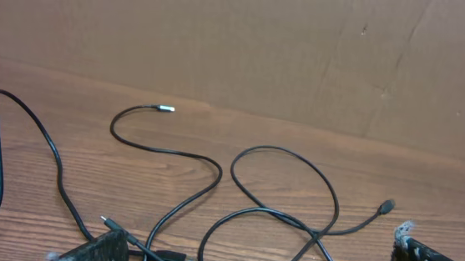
The small plug located at column 386, row 208 lies at roughly 16.4 inches from the camera.
In the left-right direction, the small plug located at column 386, row 208 is displaced from the claw by 7.4 inches to the right.
